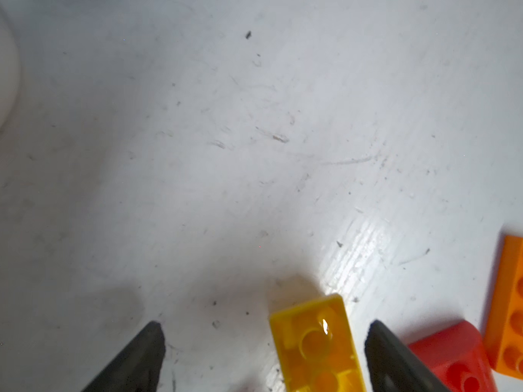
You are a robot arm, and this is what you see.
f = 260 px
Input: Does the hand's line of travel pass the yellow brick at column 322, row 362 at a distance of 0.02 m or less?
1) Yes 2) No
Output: 2
